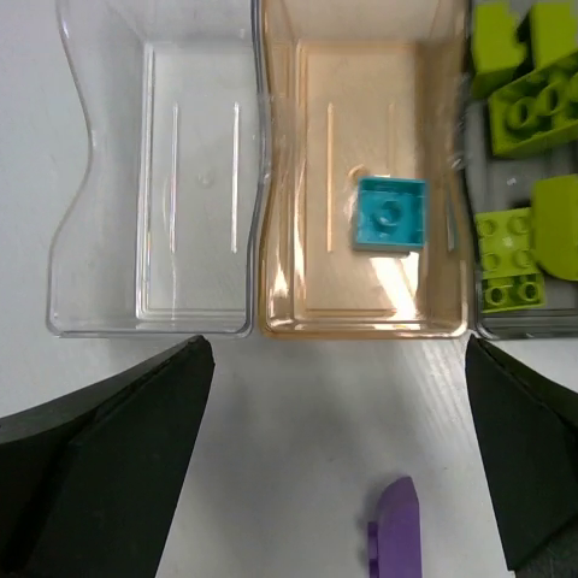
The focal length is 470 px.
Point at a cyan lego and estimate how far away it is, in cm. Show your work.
Position in the image: (390, 210)
Edge pixels: (388, 251), (392, 178)
Apparent size = √((392 - 388)² + (251 - 178)²) = 73 px
Actual size ≈ 3.4 cm
Depth = focal length · actual size / apparent size = 470 · 3.4 / 73 = 21.9 cm
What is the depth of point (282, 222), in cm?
20.9
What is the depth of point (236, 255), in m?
0.245
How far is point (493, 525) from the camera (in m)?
0.241
